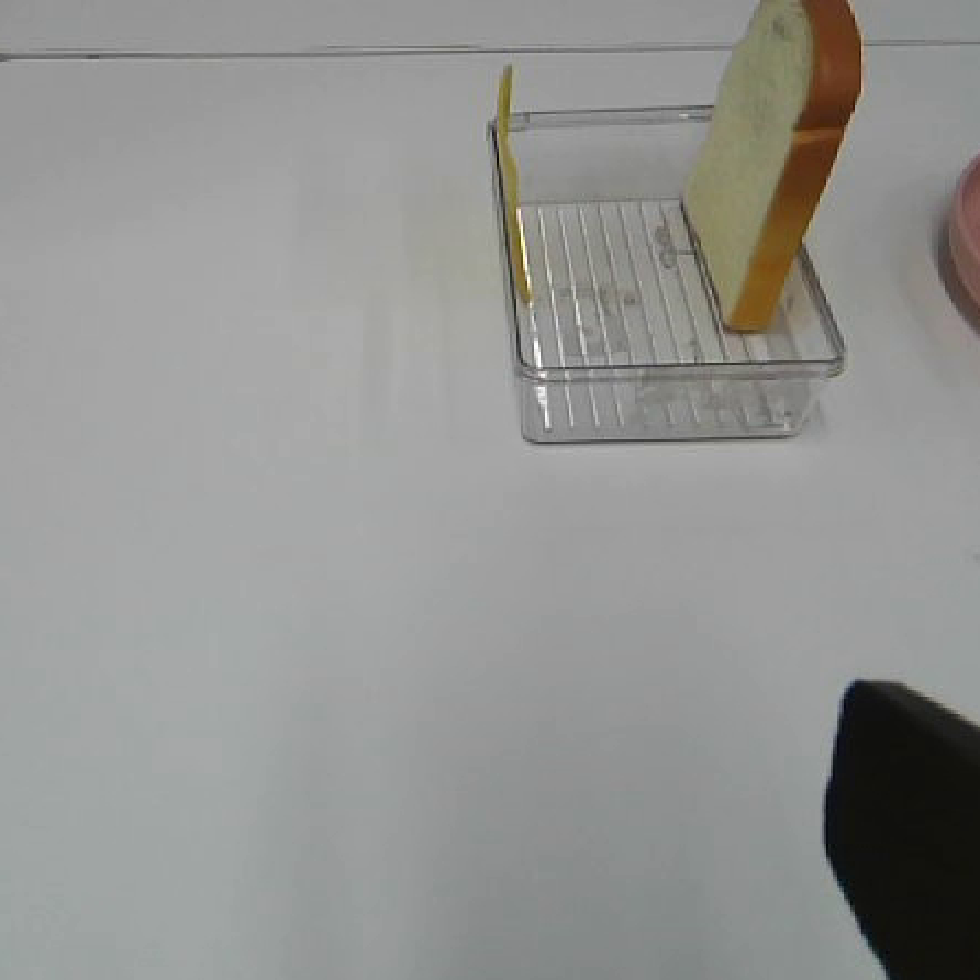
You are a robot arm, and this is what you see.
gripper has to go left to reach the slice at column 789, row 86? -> no
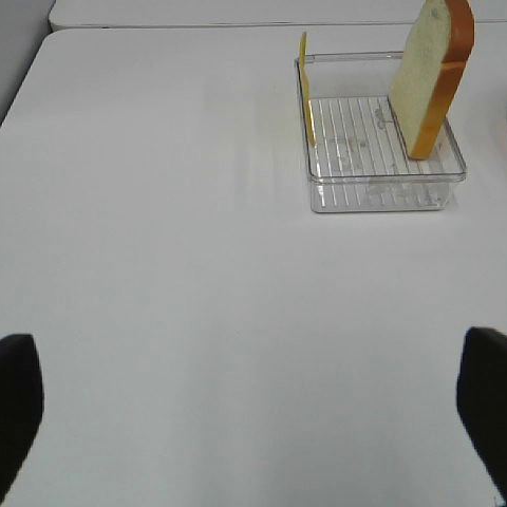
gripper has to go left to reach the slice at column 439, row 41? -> no
